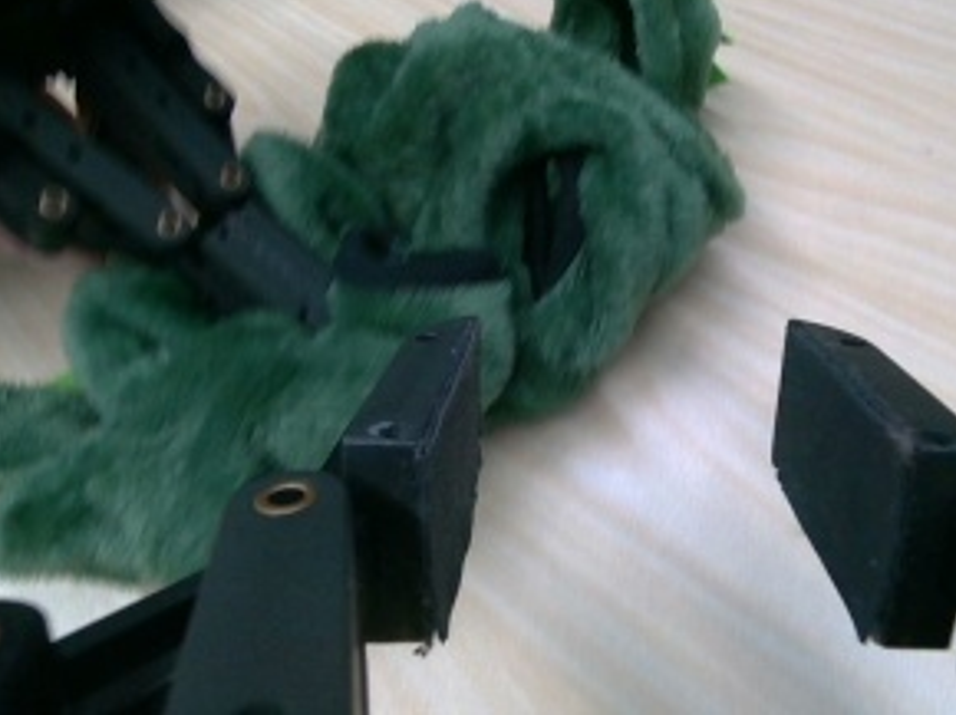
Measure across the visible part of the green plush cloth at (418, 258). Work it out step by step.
True size: about 22.8 cm
Opposite edges: (34, 572), (716, 17)
Apparent size = sqrt((716 - 34)^2 + (572 - 17)^2) = 879 px
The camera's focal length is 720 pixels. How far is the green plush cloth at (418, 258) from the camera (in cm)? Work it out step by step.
Distance from the camera = focal length * true size / apparent size = 720 * 22.8 / 879 = 18.7 cm
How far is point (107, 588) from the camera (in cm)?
17.8
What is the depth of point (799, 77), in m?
0.27
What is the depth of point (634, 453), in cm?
18.7
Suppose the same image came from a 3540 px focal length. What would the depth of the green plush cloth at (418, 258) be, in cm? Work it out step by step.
Distance from the camera = focal length * true size / apparent size = 3540 * 22.8 / 879 = 91.8 cm
